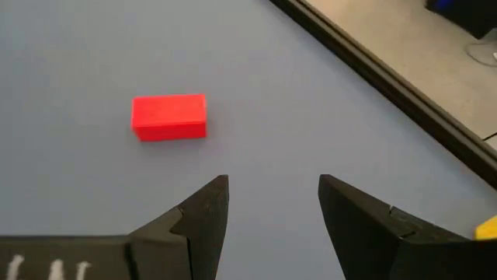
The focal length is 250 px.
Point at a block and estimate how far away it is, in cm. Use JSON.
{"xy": [168, 117], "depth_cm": 21.0}
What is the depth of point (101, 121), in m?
0.233
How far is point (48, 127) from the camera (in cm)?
22.3
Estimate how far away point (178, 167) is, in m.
0.224
